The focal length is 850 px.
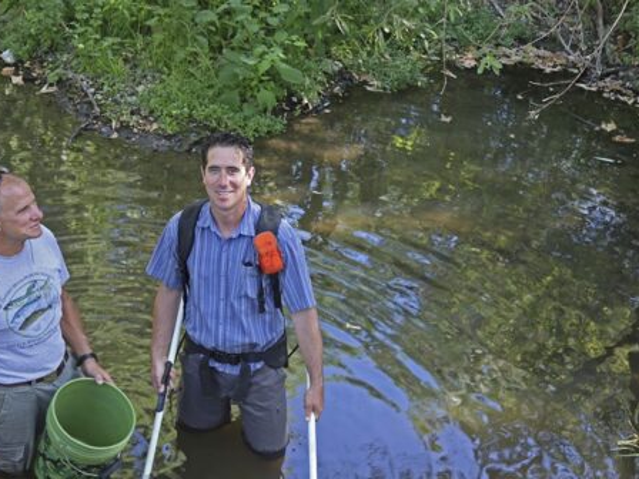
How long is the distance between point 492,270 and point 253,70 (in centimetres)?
435

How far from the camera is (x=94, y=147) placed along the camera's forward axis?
9.83m

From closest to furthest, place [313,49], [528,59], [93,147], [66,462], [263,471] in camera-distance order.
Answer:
[66,462]
[263,471]
[93,147]
[313,49]
[528,59]

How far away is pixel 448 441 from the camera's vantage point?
571 cm

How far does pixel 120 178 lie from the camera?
9.07 m

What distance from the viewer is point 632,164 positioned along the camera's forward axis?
36.1ft

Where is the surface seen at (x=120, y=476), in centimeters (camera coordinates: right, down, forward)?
(-120, 143, 510)

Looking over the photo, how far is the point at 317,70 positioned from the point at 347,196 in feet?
10.0

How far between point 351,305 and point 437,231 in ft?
6.14

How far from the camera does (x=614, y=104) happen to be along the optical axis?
44.0 feet

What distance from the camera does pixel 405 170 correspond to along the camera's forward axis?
10198mm

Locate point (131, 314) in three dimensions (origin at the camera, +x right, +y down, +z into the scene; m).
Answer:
(-1.48, 0.59, 6.69)

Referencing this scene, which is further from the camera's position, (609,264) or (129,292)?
(609,264)

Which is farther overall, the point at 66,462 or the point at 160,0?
the point at 160,0

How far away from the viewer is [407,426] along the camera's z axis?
5.82 meters

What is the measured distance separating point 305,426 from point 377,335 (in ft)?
4.48

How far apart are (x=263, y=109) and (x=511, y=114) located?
4.01 meters

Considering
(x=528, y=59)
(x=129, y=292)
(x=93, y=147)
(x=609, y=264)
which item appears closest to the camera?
(x=129, y=292)

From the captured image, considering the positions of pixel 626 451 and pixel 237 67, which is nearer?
pixel 626 451

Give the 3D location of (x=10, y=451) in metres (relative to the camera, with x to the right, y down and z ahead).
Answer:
(-1.56, 1.07, 4.28)

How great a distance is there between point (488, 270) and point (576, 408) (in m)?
1.97

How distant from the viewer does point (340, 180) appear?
383 inches

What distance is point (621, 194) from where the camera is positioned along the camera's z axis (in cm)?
1004
